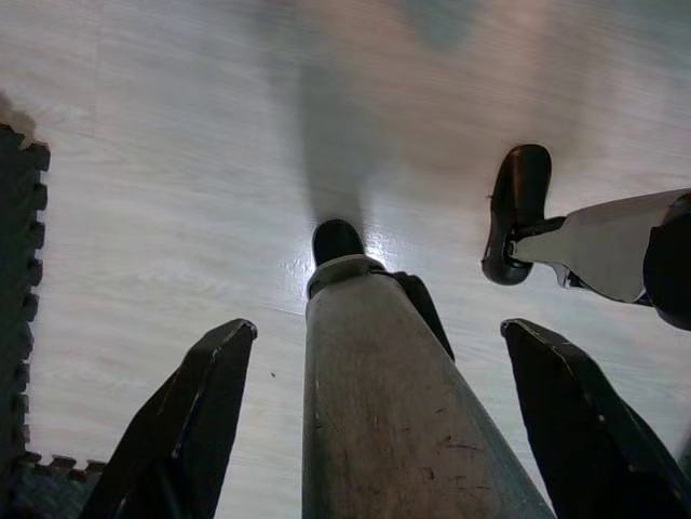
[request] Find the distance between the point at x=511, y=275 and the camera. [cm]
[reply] 58.5
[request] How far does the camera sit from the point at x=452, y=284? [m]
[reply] 0.615
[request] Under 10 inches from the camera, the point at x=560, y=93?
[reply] No.
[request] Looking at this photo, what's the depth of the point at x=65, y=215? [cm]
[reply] 55.5
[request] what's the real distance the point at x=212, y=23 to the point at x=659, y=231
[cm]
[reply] 51.1
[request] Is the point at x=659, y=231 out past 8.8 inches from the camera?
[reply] Yes.
